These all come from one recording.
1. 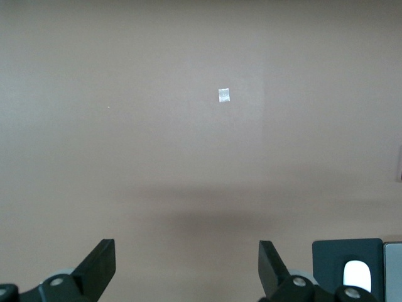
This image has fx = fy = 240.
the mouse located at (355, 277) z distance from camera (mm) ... 557
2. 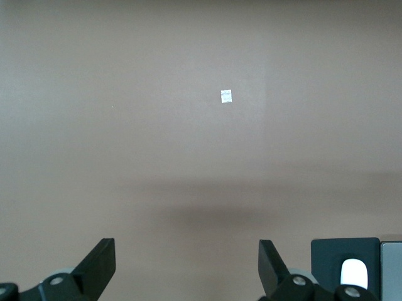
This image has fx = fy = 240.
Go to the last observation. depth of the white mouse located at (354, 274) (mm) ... 571
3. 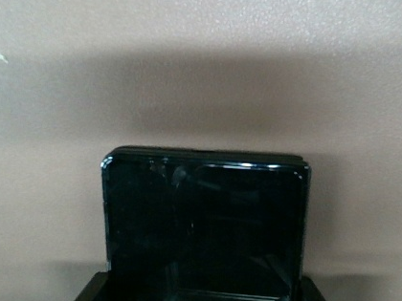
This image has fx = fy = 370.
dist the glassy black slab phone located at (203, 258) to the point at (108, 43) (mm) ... 78
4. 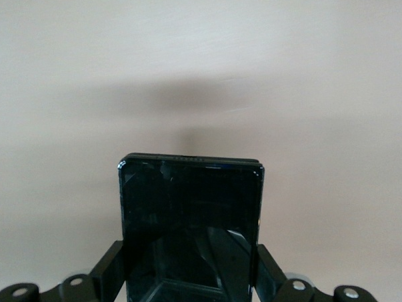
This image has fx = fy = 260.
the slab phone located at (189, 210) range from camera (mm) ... 128
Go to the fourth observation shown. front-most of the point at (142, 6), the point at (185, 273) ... point at (185, 273)
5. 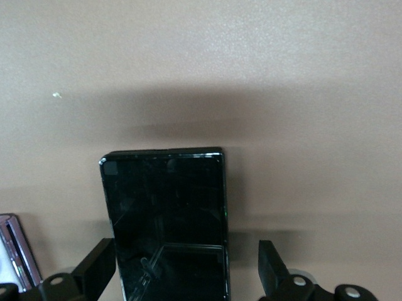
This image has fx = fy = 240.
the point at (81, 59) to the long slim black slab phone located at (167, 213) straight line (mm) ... 94
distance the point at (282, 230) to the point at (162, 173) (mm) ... 80
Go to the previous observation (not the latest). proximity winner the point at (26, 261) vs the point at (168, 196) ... point at (168, 196)
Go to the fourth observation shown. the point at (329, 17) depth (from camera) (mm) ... 221
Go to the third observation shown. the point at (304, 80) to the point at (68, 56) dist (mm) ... 78
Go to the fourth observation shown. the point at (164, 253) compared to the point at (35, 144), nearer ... point at (164, 253)
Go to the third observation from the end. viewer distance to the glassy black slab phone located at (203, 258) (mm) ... 127
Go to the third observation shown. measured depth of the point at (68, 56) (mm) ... 125
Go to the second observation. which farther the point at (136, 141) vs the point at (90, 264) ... point at (136, 141)
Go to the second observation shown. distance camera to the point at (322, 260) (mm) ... 588
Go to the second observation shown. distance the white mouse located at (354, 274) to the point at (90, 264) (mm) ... 655
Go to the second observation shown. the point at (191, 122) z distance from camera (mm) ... 583
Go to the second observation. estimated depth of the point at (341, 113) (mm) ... 557
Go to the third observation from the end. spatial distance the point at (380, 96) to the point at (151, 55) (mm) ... 74
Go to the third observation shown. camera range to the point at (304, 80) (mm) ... 116
